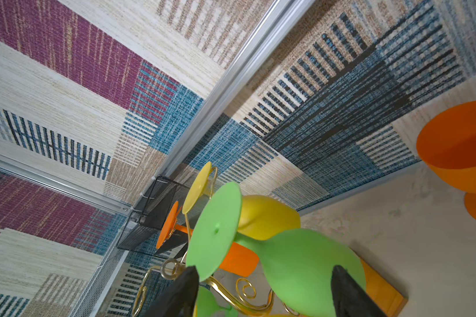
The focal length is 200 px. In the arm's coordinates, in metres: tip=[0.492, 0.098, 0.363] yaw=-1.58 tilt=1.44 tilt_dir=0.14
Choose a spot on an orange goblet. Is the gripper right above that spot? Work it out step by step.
Orange goblet: at (473, 141)
Going straight down, the gripper lands: below the picture
Offset right in the picture ≈ 0.152 m
Offset up in the picture ≈ 0.166 m
Picture right, in the arm's axes = (cos(yaw), sin(yaw)) = (cos(-1.58), sin(-1.58)) = (-0.009, -1.000)
Picture up, in the arm's axes = (-sin(yaw), cos(yaw)) = (1.000, -0.009)
Move = offset right × picture right + offset up × picture up = 0.152 × (-0.009, -1.000) + 0.166 × (1.000, -0.009) = (0.165, -0.153) m
New position = tip + move = (0.492, 0.098) + (0.165, -0.153) = (0.657, -0.055) m
Distance to move = √(0.165² + (-0.153)²) = 0.225 m
Lined up (within 0.02 m)? 0.225 ≥ 0.02, so no
